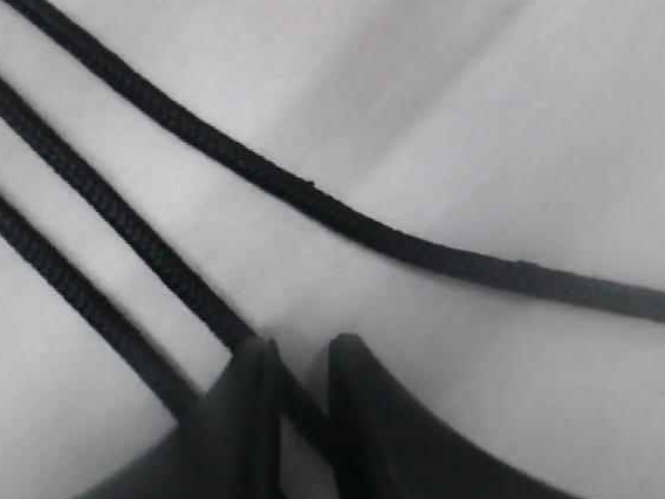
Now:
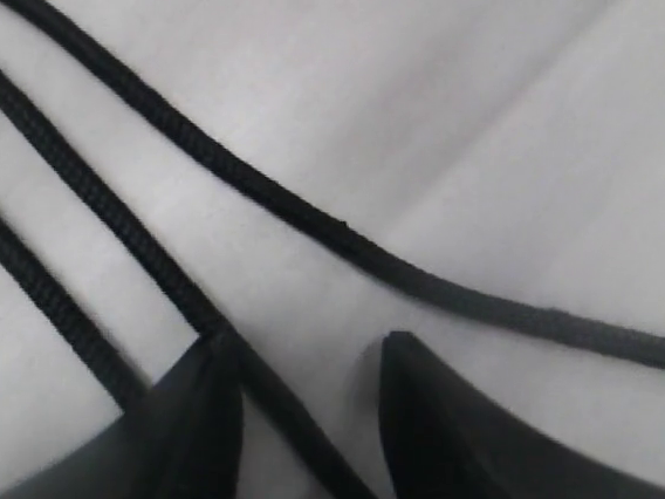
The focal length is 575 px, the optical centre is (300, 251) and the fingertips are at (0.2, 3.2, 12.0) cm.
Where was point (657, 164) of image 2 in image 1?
[633, 106]
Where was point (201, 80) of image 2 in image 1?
[164, 43]
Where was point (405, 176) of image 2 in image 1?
[374, 131]
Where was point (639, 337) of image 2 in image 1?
[610, 287]
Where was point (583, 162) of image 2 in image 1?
[555, 107]
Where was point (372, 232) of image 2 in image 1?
[341, 190]
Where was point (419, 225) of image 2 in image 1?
[389, 181]
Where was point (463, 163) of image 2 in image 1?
[431, 114]
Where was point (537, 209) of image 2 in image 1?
[509, 157]
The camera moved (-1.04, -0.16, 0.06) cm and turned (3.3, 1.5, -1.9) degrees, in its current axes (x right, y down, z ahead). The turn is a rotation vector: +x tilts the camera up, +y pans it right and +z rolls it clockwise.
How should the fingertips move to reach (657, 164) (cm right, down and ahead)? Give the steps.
Match in image 1: (633, 106)
Lens distortion: small
With the camera's turn undone = (633, 106) rotated by (-3.3, -1.5, 1.9) degrees = (613, 153)
Parallax in x = 613 − 657 = -44 px
Pixels from centre = 613 − 300 = 313 px
Depth = (focal length × move right − pixels from centre × move ahead) / parallax = (575 × (-1.04) − 313 × 0.06) / (-44) = (-598 − 18.78) / (-44) = -616.78 / (-44) = 14.0 cm
Right of the camera = (x − centre x) × depth / focal length = (657 − 300) × 14.0 / 575 = 8.7 cm
Down from the camera = (y − centre y) × depth / focal length = (164 − 251) × 14.0 / 575 = -2.1 cm
From the fingertips = (right, down, depth) − fingertips = (8.7, -2.1, 14.0) − (0.2, 3.2, 12.0) = (8.5, -5.3, 2.0) cm
Between the fingers? no
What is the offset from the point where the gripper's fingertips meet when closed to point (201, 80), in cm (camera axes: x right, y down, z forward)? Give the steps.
Match in image 1: (164, 43)
Lens distortion: small
With the camera's turn undone = (164, 43) rotated by (-3.3, -1.5, 1.9) degrees = (157, 74)
Parallax in x = 157 − 201 = -44 px
Pixels from centre = 157 − 300 = -143 px
Depth = (focal length × move right − pixels from centre × move ahead) / parallax = (575 × (-1.04) − (-143) × 0.06) / (-44) = (-598 − (-8.58)) / (-44) = -589.42 / (-44) = 13.4 cm
Right of the camera = (x − centre x) × depth / focal length = (201 − 300) × 13.4 / 575 = -2.3 cm
Down from the camera = (y − centre y) × depth / focal length = (80 − 251) × 13.4 / 575 = -4.0 cm
From the fingertips = (right, down, depth) − fingertips = (-2.3, -4.0, 13.4) − (0.2, 3.2, 12.0) = (-2.5, -7.2, 1.4) cm
Between the fingers? no
